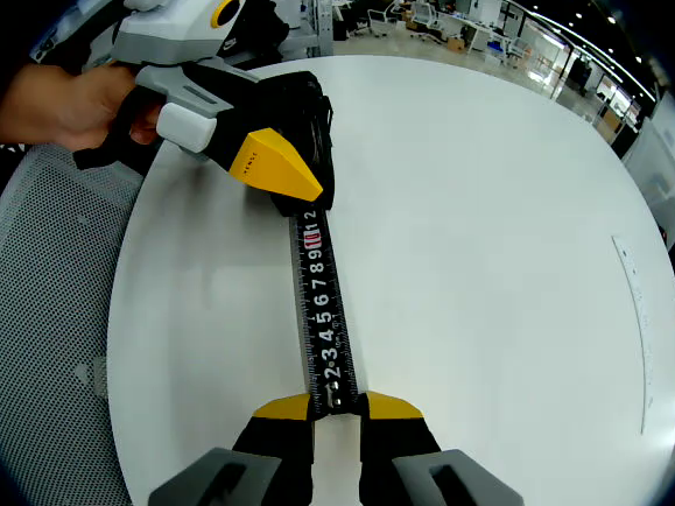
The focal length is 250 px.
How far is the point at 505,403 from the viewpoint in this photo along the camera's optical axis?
0.108 m

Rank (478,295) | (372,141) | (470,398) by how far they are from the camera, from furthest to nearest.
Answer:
(372,141)
(478,295)
(470,398)

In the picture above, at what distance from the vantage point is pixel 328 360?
4.25 inches

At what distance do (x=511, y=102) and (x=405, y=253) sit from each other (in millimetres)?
359

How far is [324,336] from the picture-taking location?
11.3 cm

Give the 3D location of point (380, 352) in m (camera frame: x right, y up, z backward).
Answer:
(0.024, -0.056, -0.129)

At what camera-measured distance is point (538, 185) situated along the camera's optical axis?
185 mm

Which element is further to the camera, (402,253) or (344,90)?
(344,90)

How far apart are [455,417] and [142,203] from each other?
32.3 centimetres

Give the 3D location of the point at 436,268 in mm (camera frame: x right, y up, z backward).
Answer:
(64, -10, -150)

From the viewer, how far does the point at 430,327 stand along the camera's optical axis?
5.28 inches

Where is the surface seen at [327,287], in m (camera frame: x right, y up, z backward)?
(-0.005, -0.017, -0.124)

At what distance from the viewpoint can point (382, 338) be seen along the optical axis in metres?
0.133

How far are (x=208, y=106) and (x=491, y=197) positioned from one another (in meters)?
0.213

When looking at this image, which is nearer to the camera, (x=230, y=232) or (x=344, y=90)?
(x=230, y=232)

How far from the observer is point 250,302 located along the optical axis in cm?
14.6

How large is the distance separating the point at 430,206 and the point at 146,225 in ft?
0.815

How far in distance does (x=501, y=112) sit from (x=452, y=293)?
29.0 cm

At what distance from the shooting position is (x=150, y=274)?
158 millimetres

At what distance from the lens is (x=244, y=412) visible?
0.379 ft

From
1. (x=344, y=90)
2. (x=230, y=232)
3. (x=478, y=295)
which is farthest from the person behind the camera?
(x=344, y=90)

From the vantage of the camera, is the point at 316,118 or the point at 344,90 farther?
the point at 344,90

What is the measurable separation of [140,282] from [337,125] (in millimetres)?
226
